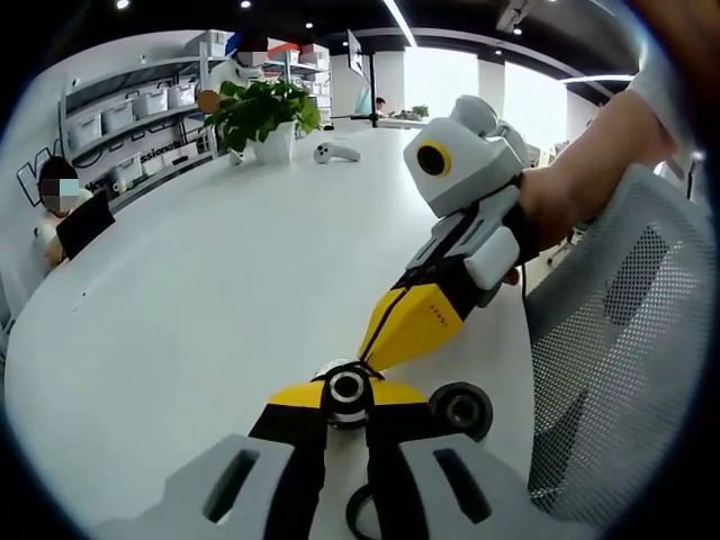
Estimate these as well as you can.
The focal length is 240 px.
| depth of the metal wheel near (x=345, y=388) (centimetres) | 12 |
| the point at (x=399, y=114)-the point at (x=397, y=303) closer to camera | point at (x=397, y=303) |
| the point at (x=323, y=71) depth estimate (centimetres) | 306 |
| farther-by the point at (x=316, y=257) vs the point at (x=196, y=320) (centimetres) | 7 |
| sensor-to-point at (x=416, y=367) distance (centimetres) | 15 |
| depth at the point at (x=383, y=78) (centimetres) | 366 |
